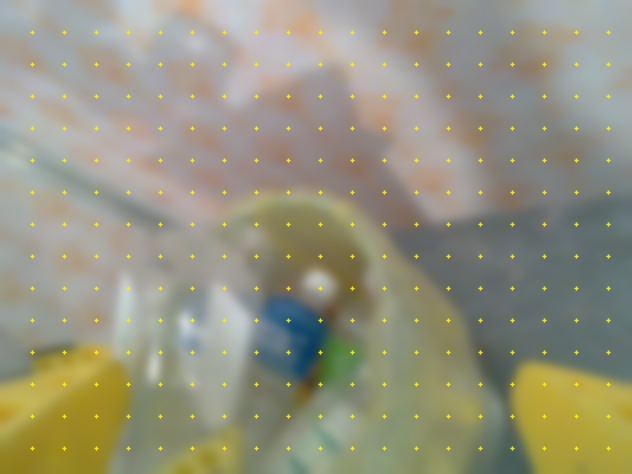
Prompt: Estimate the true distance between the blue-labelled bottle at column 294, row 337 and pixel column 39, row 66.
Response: 16 inches

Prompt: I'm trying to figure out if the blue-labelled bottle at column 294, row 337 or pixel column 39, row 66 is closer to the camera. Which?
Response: The blue-labelled bottle at column 294, row 337

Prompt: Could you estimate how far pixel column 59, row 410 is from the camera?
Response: 3 inches

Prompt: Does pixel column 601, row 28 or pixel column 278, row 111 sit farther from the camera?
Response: Pixel column 278, row 111

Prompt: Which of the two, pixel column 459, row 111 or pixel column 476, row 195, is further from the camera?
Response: Pixel column 476, row 195

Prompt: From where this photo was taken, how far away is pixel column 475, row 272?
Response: 19 inches

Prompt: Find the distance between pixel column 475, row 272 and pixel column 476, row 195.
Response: 4 inches

